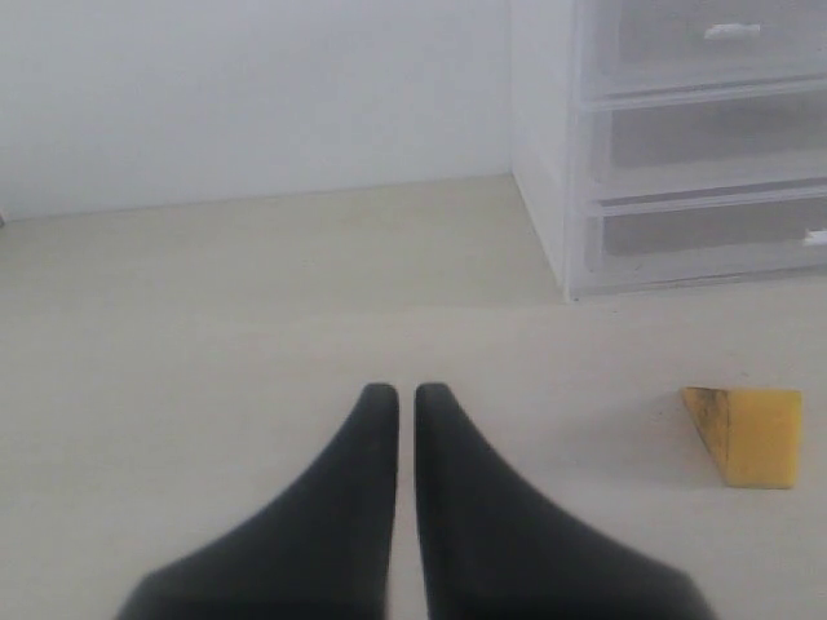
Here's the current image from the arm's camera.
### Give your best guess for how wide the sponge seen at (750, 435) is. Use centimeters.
About 4.9 centimeters.

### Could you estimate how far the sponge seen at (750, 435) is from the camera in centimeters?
About 31.2 centimeters.

